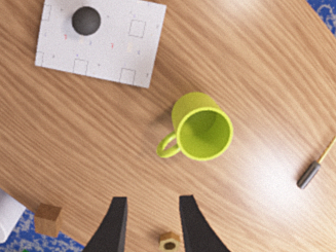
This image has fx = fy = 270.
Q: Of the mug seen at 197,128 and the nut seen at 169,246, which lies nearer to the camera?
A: the mug
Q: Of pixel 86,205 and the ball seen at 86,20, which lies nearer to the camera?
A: the ball seen at 86,20
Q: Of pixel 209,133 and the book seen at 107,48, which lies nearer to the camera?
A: the book seen at 107,48
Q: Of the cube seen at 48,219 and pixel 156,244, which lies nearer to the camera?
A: the cube seen at 48,219
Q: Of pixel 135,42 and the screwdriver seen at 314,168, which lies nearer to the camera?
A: pixel 135,42
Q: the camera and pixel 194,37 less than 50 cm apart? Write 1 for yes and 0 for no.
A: 1
